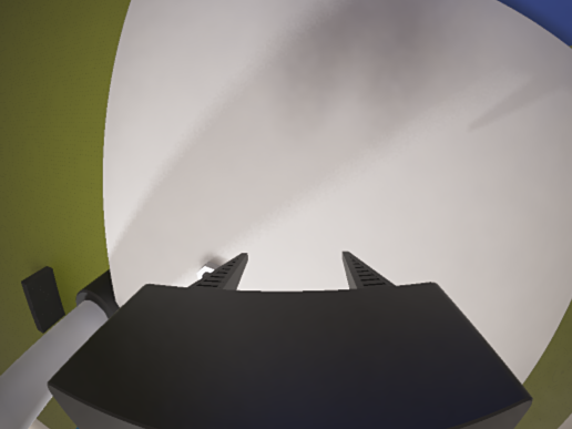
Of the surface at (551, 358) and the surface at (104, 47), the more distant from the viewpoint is the surface at (551, 358).
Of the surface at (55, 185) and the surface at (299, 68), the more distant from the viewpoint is the surface at (55, 185).
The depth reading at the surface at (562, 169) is 230mm.
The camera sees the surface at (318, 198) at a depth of 269mm.
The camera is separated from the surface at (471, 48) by 209mm.
